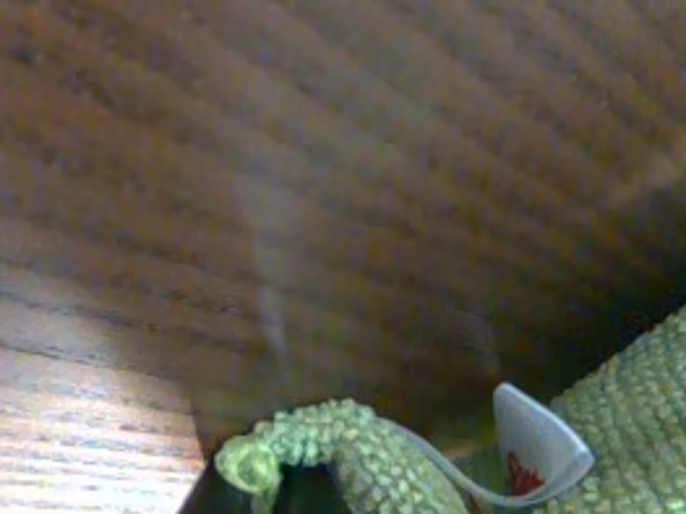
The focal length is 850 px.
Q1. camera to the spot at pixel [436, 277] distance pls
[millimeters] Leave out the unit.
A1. 81

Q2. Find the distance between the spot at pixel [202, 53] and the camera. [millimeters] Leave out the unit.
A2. 48

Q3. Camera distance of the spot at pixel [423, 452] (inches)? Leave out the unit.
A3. 3.9

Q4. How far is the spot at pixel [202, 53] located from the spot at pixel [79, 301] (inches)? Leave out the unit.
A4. 0.9

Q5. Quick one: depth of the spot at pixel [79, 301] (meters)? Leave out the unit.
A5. 0.063

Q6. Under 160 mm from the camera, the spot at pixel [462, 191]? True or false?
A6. true

